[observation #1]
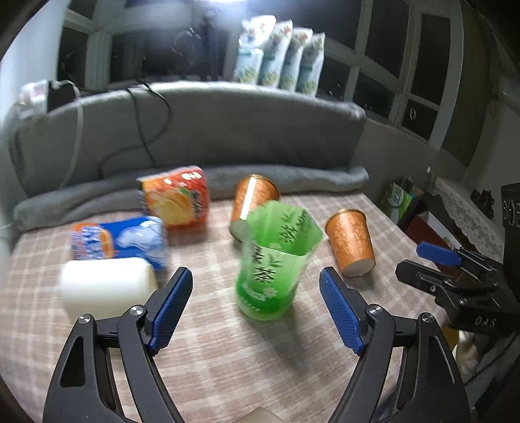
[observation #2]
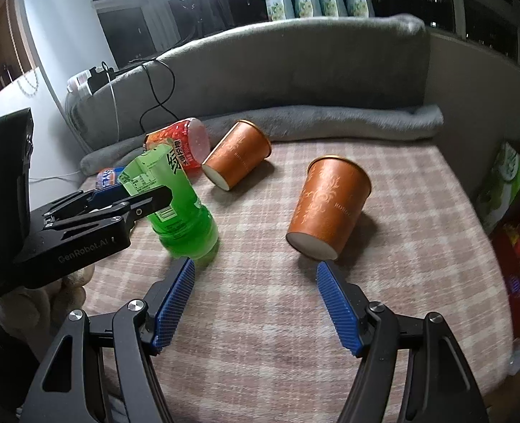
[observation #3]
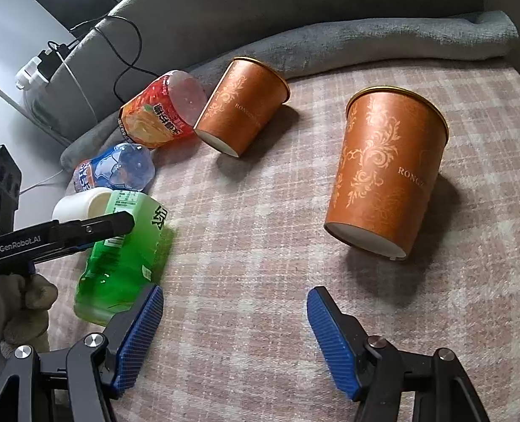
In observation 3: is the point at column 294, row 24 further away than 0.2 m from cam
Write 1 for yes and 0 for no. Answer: 1
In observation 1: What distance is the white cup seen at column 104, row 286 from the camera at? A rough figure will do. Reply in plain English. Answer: The camera's distance to the white cup seen at column 104, row 286 comes out to 0.13 m.
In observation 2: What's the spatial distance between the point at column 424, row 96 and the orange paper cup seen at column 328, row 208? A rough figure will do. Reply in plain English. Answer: distance from the point at column 424, row 96 to the orange paper cup seen at column 328, row 208 is roughly 0.34 m
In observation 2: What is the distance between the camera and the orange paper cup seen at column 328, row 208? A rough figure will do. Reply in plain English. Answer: The orange paper cup seen at column 328, row 208 appears at a camera distance of 0.18 m.
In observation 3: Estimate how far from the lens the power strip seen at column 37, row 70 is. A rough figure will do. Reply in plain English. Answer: From the look of it, the power strip seen at column 37, row 70 is 0.31 m from the camera.
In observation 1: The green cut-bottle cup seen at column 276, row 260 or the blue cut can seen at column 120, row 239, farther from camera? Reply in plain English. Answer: Comparing how far the green cut-bottle cup seen at column 276, row 260 and the blue cut can seen at column 120, row 239 are from the camera, the farther is the blue cut can.
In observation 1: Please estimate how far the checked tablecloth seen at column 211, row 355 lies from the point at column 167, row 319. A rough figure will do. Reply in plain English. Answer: The distance of the checked tablecloth seen at column 211, row 355 from the point at column 167, row 319 is about 0.13 m.
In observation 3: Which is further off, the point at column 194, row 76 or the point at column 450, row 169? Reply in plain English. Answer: Between the point at column 194, row 76 and the point at column 450, row 169, the greater distance from the camera belongs to the point at column 194, row 76.
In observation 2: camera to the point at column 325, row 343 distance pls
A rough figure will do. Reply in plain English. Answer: In camera coordinates, the point at column 325, row 343 has a depth of 0.16 m.
